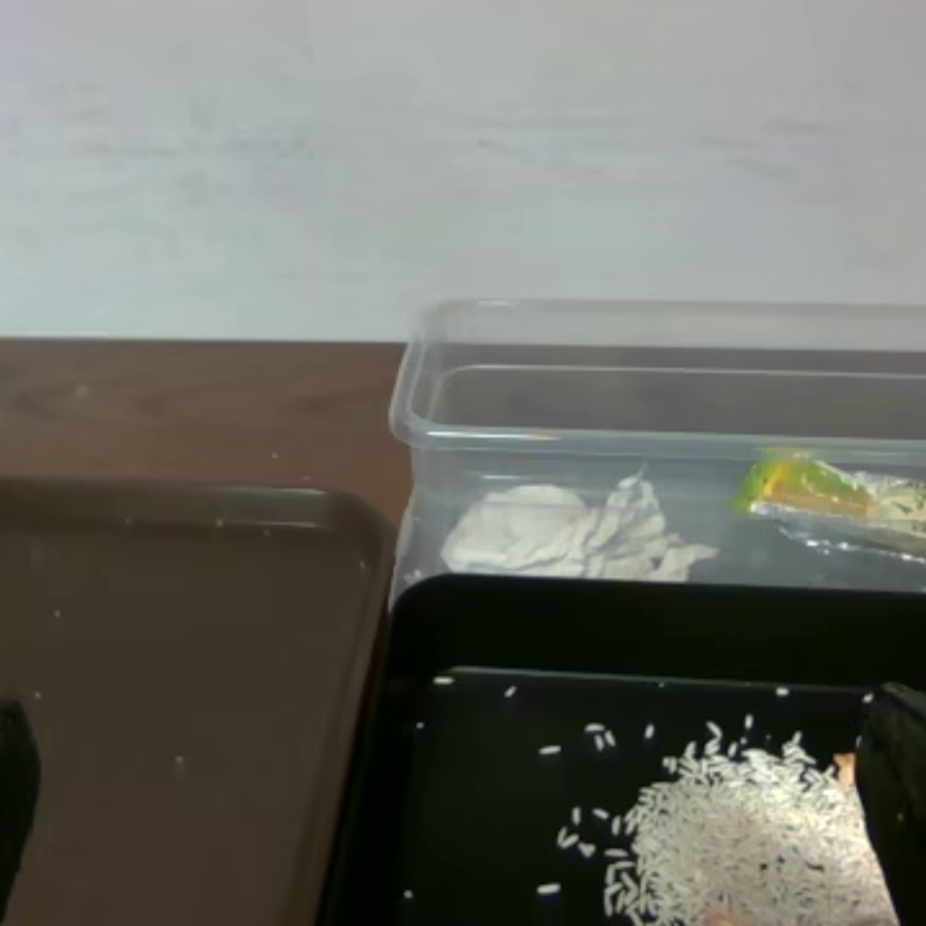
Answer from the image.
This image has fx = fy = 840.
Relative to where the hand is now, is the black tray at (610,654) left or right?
right

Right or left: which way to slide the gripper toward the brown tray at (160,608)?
left

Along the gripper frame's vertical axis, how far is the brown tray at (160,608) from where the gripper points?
down by 5.5 inches

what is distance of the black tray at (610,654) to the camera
12.7 inches

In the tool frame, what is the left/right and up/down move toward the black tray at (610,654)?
right by 2.7 inches, down by 5.2 inches

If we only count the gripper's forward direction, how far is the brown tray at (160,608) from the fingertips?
9.2 inches

